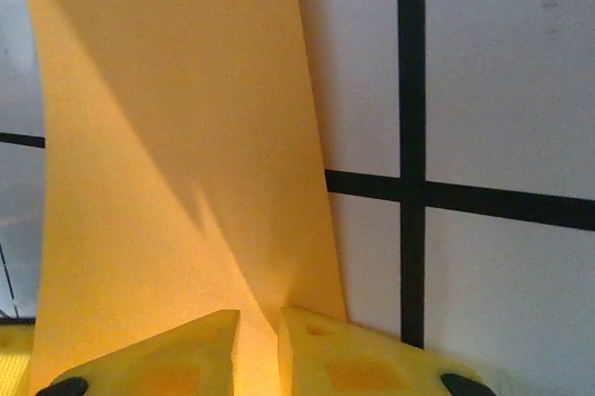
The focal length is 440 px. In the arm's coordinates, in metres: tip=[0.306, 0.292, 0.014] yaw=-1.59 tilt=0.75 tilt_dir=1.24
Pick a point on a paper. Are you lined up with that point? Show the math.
Paper: pixel (162, 119)
Going straight down, the gripper lands at: (268, 326)
Error right in the picture ≈ -0.029 m
Error up in the picture ≈ 0.042 m
Picture right, in the arm's axes = (cos(yaw), sin(yaw)) = (cos(-1.59), sin(-1.59)) = (-0.019, -1.000)
Picture up, in the arm's axes = (-sin(yaw), cos(yaw)) = (1.000, -0.019)
Move = error right * picture right + error up * picture up = -0.029 * (-0.019, -1.000) + 0.042 * (1.000, -0.019) = (0.043, 0.028) m
Target = tip + move = (0.306, 0.292) + (0.043, 0.028) = (0.349, 0.320) m
Length of the move = sqrt(0.043^2 + 0.028^2) = 0.051 m
Lined up (within 0.02 m)? 0.051 >= 0.02, so no
